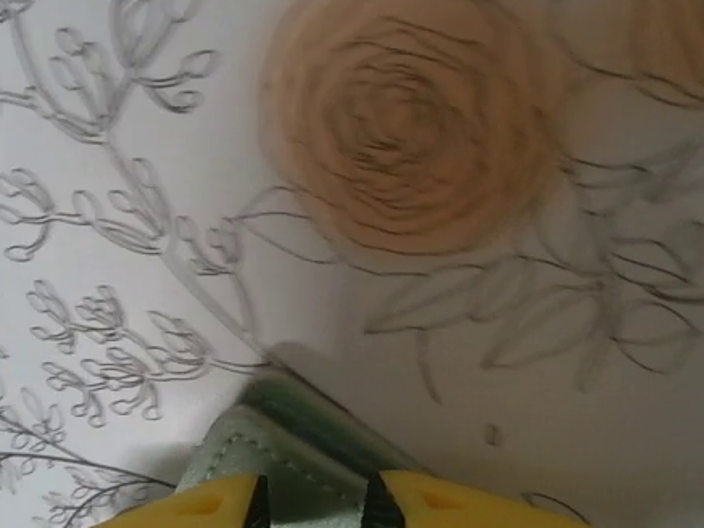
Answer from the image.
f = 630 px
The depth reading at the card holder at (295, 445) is 4 inches.
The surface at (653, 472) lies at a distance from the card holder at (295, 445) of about 2 inches.
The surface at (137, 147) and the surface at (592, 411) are 3 inches apart.
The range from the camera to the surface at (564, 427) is 3 inches.
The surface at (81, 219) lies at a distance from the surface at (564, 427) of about 3 inches.
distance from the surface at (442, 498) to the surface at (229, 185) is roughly 2 inches
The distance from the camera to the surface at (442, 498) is 3 inches.
